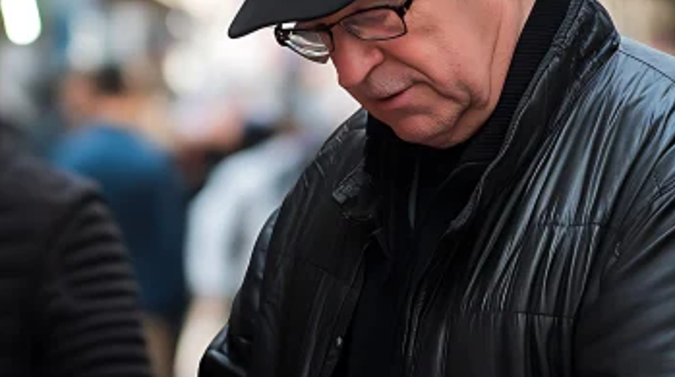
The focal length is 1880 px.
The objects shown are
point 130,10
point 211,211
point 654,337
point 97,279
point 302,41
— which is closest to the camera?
point 654,337

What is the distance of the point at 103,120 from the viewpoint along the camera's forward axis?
9193 millimetres

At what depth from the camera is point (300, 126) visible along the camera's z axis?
17.4 m

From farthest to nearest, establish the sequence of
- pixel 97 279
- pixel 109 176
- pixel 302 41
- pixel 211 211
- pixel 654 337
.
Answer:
1. pixel 211 211
2. pixel 109 176
3. pixel 97 279
4. pixel 302 41
5. pixel 654 337

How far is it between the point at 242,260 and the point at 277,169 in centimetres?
77

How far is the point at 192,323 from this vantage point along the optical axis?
10.8 m

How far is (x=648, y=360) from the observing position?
2313mm

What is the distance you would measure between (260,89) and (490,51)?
62.6 ft

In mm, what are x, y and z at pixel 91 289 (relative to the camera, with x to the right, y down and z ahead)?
(-537, 220, 4088)

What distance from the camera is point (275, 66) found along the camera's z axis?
22323 millimetres

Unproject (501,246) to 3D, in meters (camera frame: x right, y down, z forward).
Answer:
(0.22, 0.08, 2.52)

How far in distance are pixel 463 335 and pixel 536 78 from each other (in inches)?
14.4

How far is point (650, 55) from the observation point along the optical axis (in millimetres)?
2683

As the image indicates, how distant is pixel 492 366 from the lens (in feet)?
8.11

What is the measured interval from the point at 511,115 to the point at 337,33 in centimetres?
26

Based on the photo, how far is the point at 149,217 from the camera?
885cm

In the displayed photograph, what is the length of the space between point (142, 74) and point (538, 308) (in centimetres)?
936

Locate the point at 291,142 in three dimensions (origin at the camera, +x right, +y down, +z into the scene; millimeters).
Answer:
(-350, -350, 14175)

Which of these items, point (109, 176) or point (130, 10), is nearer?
point (109, 176)

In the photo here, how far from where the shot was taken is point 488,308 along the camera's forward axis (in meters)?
2.49

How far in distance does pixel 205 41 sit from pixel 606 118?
800 inches

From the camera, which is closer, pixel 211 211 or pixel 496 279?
pixel 496 279

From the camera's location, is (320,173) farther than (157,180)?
No
